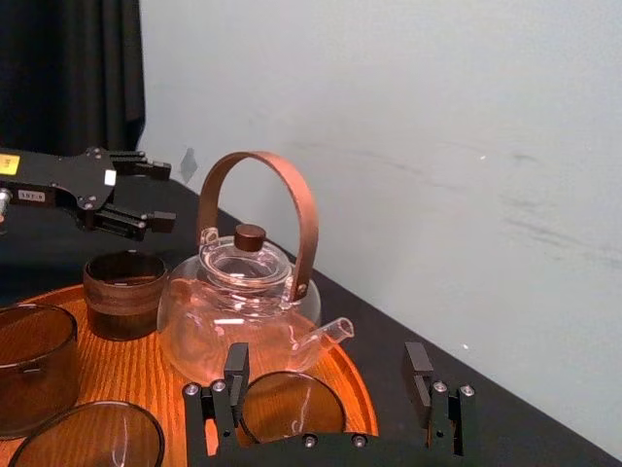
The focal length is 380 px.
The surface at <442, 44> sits 0.401 metres from the camera.
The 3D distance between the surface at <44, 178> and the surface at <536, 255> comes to 0.447 metres.
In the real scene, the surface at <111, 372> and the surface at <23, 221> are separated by 0.366 metres, point to point.
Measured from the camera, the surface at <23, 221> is 0.542 metres away.
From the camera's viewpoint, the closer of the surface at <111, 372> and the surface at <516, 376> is the surface at <111, 372>.
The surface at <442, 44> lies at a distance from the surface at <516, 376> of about 0.353 metres.
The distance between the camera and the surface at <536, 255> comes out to 0.363 metres.
